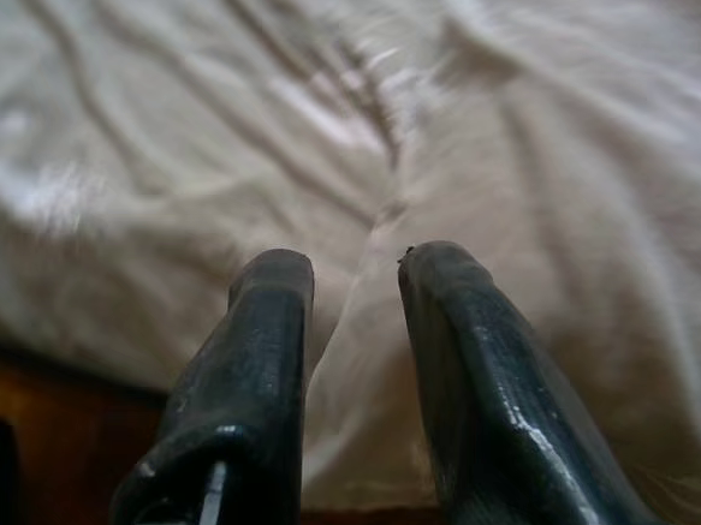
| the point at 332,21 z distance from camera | 29.6 centimeters |
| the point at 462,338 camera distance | 6.5 centimeters |
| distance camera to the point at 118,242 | 26.9 centimeters |
